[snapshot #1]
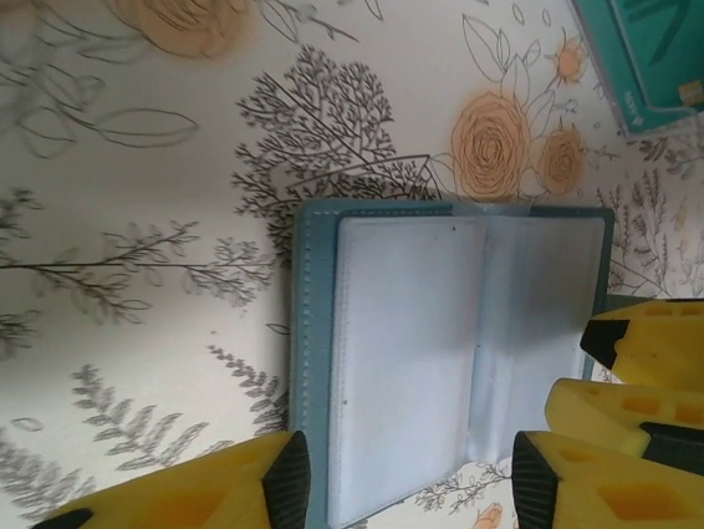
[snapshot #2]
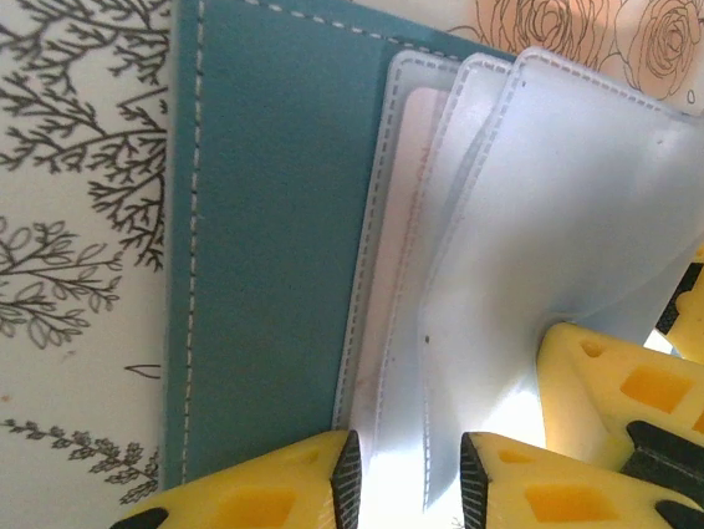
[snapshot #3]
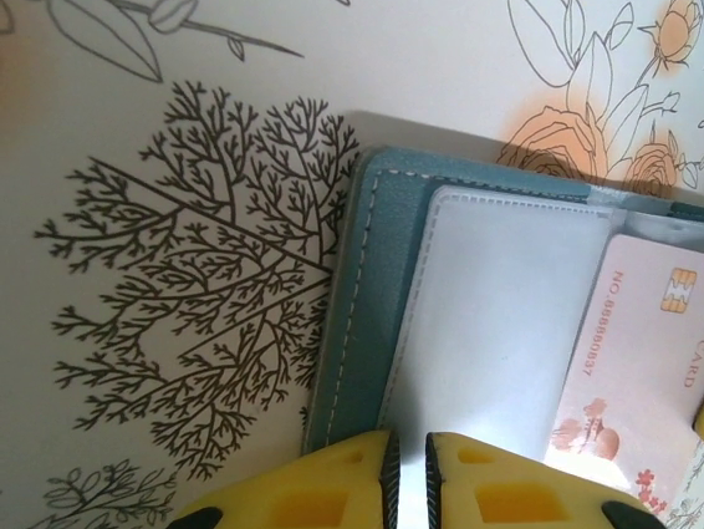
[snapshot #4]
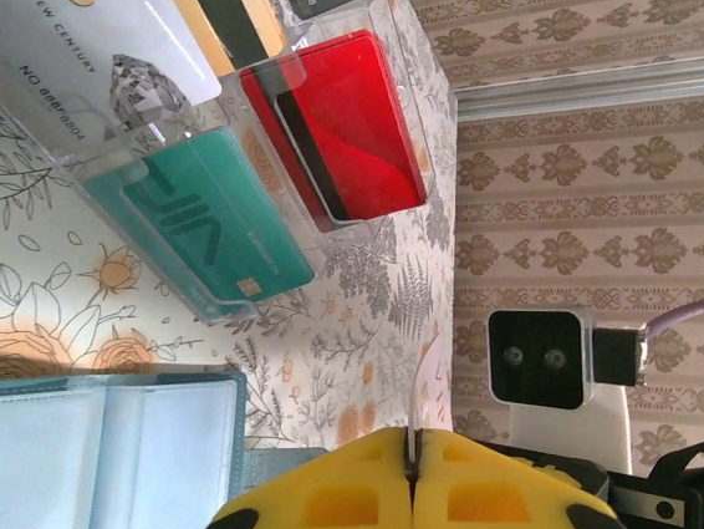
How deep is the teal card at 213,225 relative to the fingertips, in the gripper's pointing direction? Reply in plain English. About 11.6 centimeters, forward only.
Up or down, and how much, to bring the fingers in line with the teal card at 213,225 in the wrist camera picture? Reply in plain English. It's 0.4 centimeters up.
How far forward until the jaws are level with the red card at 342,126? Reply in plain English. Estimated 14.1 centimeters.
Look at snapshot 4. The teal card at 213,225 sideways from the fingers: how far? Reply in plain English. Looks like 7.9 centimeters left.
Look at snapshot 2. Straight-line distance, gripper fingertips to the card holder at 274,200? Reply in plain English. Looks like 5.5 centimeters.
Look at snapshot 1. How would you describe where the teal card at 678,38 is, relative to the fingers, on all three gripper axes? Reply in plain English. 10.3 centimeters right, 7.3 centimeters up and 13.4 centimeters forward.
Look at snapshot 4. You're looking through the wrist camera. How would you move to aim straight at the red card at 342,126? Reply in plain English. About 2.7 centimeters left and 3.9 centimeters up.
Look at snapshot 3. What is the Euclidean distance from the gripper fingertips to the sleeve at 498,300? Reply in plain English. 3.4 centimeters away.
